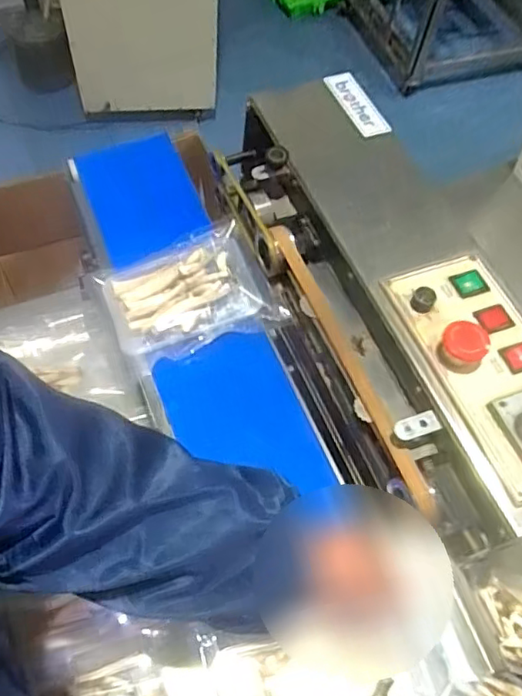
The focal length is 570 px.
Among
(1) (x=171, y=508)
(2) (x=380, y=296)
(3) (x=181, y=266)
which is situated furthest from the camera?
(3) (x=181, y=266)

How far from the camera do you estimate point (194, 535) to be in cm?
36.8

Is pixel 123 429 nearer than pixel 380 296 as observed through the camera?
Yes

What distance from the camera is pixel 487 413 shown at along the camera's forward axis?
496mm

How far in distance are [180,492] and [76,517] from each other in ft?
0.226

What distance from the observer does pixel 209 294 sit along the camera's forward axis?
2.043 feet

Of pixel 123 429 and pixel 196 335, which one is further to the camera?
pixel 196 335

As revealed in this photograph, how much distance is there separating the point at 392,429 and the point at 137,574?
0.826 feet

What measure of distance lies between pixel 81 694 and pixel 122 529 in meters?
0.308

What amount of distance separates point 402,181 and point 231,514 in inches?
17.74

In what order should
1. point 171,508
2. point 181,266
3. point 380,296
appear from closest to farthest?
point 171,508 → point 380,296 → point 181,266

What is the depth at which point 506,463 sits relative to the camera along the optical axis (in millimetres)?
473

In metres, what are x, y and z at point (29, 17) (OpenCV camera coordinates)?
(-0.925, -1.264, 2.268)

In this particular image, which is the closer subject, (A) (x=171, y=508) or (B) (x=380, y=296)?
(A) (x=171, y=508)

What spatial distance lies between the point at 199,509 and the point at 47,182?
0.986 m

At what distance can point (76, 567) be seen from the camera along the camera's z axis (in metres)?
0.363

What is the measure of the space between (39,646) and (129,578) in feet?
0.840

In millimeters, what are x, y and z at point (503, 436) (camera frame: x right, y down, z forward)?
(194, 79, 486)

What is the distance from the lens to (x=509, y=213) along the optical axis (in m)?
1.094

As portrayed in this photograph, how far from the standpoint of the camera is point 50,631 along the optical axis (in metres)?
0.536

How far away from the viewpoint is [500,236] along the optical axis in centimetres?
111.2

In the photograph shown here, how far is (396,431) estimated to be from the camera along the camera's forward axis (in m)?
0.494

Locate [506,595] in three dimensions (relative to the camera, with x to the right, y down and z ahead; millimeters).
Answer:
(253, 268, 607)
